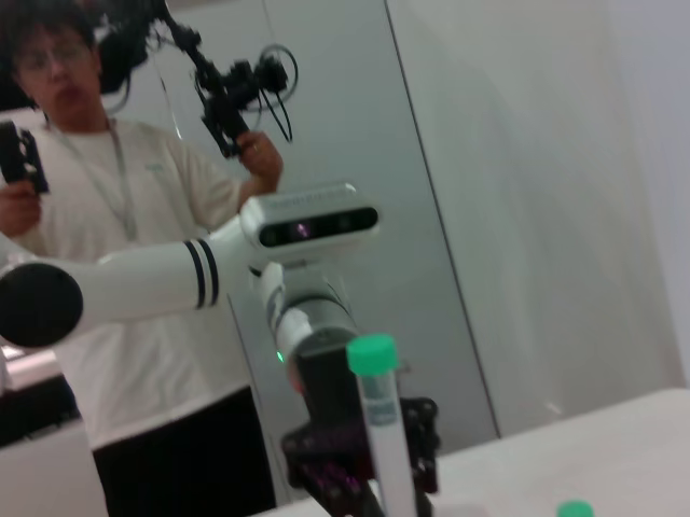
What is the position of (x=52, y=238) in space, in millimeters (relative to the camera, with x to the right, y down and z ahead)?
(-546, -41, 1199)

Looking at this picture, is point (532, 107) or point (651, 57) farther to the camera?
point (532, 107)

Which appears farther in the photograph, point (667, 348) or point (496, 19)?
point (496, 19)

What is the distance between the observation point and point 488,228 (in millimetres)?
1515

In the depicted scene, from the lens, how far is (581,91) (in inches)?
42.70

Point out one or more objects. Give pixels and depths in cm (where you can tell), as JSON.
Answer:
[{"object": "tube", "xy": [383, 443]}, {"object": "person", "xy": [118, 214], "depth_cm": 126.6}]

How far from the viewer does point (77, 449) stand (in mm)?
1990

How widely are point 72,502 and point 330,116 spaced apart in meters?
1.365

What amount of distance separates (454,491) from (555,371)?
75.8 centimetres

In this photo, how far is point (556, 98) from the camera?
3.780 feet

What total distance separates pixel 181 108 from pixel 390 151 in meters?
0.563

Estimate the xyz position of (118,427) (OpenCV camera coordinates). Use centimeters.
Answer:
(-45.7, 32.5, 128.6)

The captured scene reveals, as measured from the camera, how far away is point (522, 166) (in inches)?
51.73

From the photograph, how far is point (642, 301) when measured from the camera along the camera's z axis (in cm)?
107.0

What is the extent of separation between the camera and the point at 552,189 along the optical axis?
123.4 cm

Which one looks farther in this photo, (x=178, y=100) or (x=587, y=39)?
(x=178, y=100)

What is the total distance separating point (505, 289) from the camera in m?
1.516

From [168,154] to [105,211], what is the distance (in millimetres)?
196
